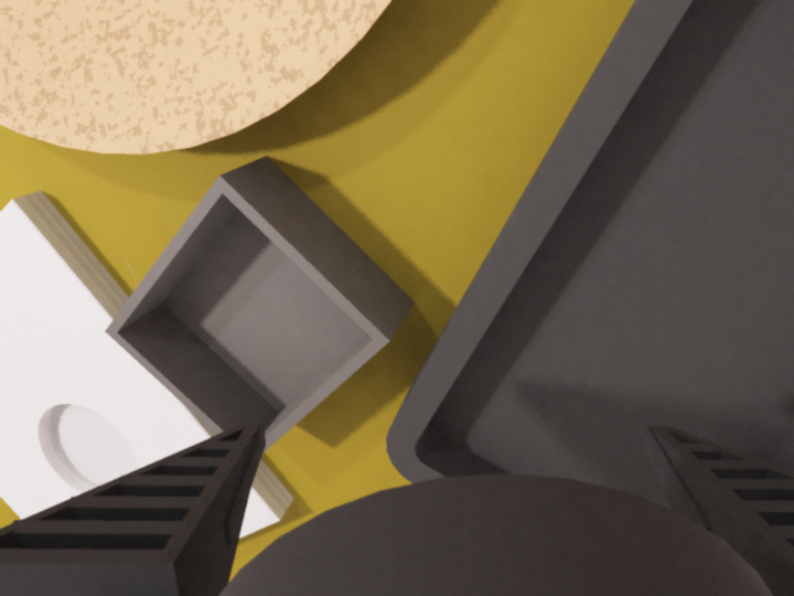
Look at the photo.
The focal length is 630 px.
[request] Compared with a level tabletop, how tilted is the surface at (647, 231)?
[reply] 0 degrees
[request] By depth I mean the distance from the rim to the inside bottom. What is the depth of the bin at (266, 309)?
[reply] 0.9 in
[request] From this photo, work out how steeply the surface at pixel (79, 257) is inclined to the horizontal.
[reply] 90 degrees
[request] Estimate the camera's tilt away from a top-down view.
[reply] 29 degrees
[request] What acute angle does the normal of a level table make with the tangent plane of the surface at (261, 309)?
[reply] 90 degrees
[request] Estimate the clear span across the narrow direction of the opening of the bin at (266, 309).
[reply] 2.2 in
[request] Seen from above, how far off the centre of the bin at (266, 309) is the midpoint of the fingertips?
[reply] 2.8 in
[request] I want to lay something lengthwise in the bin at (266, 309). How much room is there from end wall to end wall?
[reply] 2.5 in
